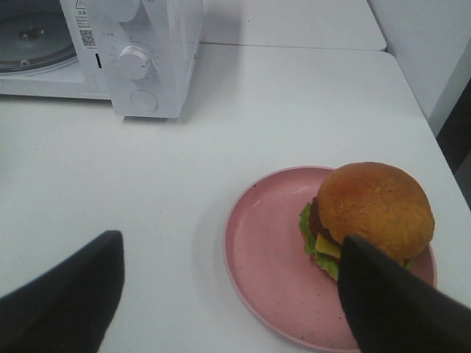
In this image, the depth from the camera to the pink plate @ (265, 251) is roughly 377 millimetres.
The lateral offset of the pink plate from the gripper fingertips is 35 millimetres to the right.
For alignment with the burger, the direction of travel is right.
